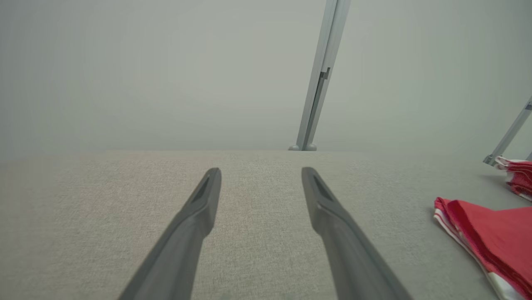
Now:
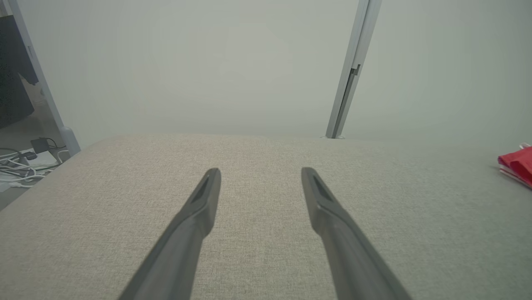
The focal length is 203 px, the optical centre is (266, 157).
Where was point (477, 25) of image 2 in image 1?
[444, 29]
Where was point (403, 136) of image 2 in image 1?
[374, 143]
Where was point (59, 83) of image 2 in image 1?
out of view
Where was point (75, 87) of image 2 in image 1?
out of view
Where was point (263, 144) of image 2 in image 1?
[219, 165]
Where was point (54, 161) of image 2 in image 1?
out of view
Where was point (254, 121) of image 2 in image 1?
[216, 131]
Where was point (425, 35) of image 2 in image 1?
[395, 38]
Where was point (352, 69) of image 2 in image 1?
[322, 72]
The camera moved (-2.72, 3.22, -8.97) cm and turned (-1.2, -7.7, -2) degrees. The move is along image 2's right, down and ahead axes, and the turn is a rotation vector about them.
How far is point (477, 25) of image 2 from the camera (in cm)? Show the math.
Same point in image 1: (444, 29)
Lens distortion: too large to triangulate
Depth ~ 62.1 cm
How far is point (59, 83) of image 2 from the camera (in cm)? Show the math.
Same point in image 1: out of view, so can't triangulate
Depth ~ 66.5 cm
